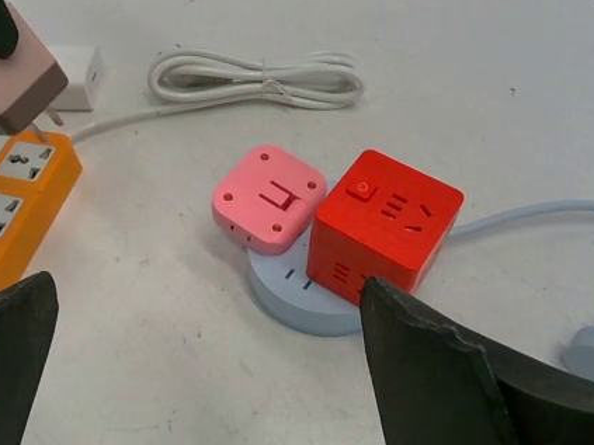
Operator: If the photo is rotated 90 degrees clockwise, which ends up farther right: the red cube near (384, 223) or the white plug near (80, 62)?
Robot: the white plug
Operator: Turn the picture a quarter turn clockwise: would the white plug be above or below the red cube near (384, 223)?
Robot: above
Operator: If a function returns true when its first argument is farther from the camera, does `check(the red cube near (384, 223), the white plug)` return true?
Robot: no
Operator: If the screen darkens row by row starting at the top, which of the white plug or the red cube near (384, 223) goes dark first?
Robot: the white plug
Operator: Is the gripper's right side, from the camera's view, the side facing the white plug?
Robot: no
Operator: When painting this scene from back to front, would the red cube near (384, 223) be painted after the white plug?
Robot: yes
